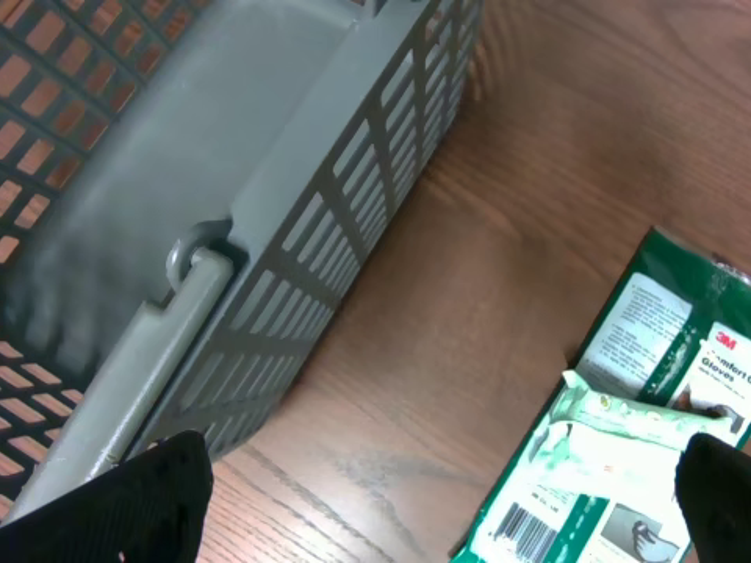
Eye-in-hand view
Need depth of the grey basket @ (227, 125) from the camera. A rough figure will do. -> It's roughly 41 centimetres from the lens.
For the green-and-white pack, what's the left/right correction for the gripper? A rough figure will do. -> 19 centimetres to the right.
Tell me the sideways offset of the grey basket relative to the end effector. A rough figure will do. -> About 17 centimetres to the left.
